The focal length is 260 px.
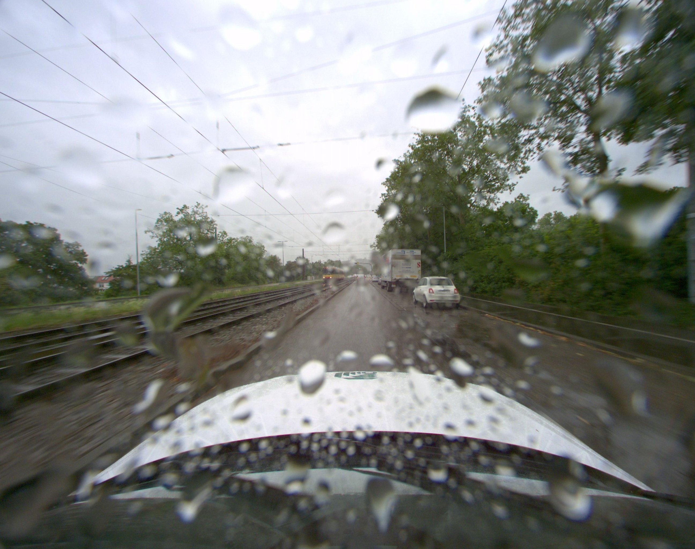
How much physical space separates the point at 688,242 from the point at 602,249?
9.58 feet

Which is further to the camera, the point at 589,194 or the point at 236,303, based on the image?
the point at 236,303

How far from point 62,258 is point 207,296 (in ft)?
96.0

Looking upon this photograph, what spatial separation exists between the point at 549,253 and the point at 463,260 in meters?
8.03

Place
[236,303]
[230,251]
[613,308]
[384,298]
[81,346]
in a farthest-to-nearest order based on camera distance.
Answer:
1. [230,251]
2. [384,298]
3. [236,303]
4. [613,308]
5. [81,346]

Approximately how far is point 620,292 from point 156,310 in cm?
1836

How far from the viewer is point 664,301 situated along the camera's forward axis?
7.96m

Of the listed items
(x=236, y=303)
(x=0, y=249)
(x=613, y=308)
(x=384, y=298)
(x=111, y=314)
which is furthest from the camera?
(x=0, y=249)

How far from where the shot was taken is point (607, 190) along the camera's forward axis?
9917mm

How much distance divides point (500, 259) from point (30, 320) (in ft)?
69.1

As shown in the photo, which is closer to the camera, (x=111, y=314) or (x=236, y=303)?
(x=111, y=314)

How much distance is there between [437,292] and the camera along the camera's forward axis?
12021 millimetres

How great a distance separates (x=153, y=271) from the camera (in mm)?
35422

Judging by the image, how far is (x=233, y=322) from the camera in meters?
8.01

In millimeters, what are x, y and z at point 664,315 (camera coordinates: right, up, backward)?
(8473, -1150, -7061)

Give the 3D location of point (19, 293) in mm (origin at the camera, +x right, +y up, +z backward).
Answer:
(-25309, -1531, -19788)

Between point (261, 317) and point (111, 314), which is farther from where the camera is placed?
point (111, 314)

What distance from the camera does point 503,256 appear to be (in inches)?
606

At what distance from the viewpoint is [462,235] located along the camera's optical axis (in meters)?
22.3

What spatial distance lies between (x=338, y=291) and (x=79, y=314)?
16.5m

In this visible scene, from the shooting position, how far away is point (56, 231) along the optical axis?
33.6 metres

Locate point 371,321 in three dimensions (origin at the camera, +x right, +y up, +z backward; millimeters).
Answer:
(628, -1580, -8594)

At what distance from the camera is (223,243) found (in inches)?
2123
